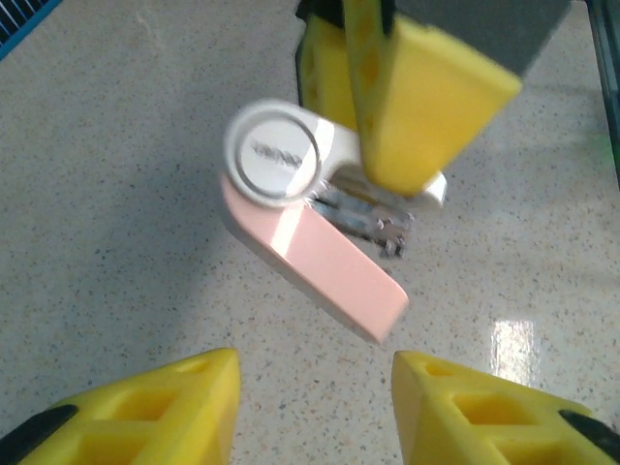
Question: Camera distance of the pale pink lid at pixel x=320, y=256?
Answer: 9.3 centimetres from the camera.

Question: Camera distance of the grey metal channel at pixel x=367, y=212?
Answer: 10.2 centimetres from the camera.

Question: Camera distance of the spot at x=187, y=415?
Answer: 6.1 centimetres from the camera.

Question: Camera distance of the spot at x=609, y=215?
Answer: 33.8 centimetres from the camera.

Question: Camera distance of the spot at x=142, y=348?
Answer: 28.7 centimetres from the camera.

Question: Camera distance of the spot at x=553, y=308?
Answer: 29.7 centimetres from the camera.

